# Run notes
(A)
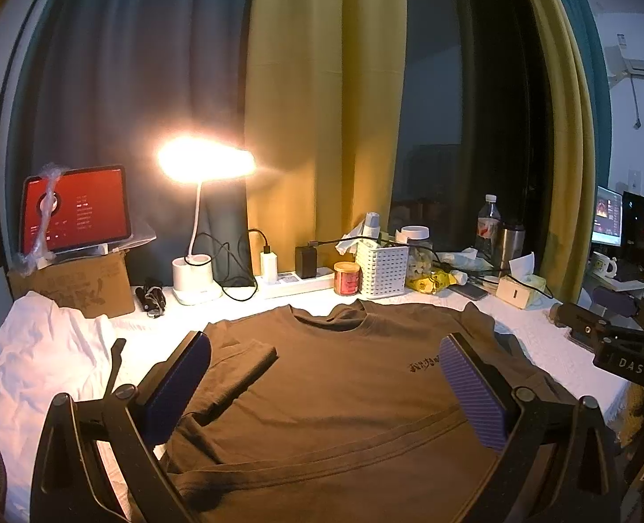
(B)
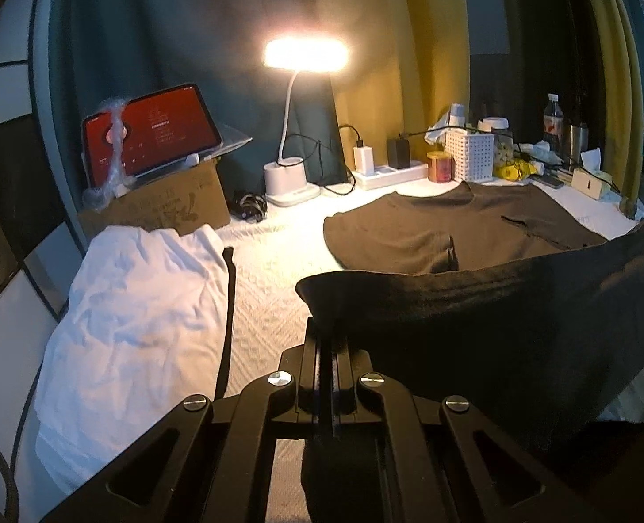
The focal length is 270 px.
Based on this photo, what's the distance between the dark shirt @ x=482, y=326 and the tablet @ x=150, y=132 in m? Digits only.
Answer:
0.516
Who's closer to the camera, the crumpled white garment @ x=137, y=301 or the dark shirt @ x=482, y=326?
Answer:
dark shirt
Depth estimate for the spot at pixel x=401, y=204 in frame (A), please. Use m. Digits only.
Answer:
0.937
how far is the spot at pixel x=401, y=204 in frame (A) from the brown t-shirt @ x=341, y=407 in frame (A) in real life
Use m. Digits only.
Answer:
0.791
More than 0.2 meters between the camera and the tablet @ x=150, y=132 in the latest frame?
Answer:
yes
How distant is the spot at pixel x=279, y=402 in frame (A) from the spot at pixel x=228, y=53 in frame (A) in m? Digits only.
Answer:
0.621
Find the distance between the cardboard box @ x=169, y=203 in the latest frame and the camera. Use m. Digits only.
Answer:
0.395
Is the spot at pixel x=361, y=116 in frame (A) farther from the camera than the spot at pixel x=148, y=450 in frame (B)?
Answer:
yes
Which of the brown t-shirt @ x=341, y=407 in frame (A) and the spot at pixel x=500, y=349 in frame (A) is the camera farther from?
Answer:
spot at pixel x=500, y=349 in frame (A)
